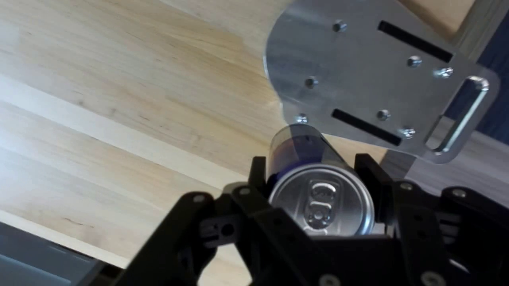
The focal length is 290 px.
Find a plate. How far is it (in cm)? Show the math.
Pixel: (361, 83)
Endpoints: (267, 40), (491, 104)
Size in the image = √((491 − 267)² + (104 − 40)²) = 233 px
Real size ≈ 28.2 cm
Distance from the camera = focal length × real size ÷ size in the image = 290 × 28.2 ÷ 233 = 35.1 cm
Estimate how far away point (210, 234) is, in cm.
11.2
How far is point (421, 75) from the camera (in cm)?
34.7
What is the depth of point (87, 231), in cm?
44.1
